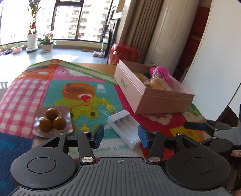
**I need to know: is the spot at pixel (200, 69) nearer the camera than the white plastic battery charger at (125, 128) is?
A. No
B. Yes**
A

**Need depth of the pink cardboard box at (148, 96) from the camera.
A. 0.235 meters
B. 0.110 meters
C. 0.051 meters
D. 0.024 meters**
A

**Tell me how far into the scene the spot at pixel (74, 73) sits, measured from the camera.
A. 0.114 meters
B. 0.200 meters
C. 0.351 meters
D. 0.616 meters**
C

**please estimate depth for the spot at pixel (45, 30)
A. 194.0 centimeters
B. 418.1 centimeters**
A

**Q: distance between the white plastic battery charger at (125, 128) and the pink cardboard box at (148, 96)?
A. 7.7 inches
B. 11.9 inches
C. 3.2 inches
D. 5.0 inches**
C

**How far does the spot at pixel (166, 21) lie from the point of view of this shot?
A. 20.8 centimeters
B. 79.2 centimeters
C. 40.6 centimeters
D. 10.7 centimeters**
B

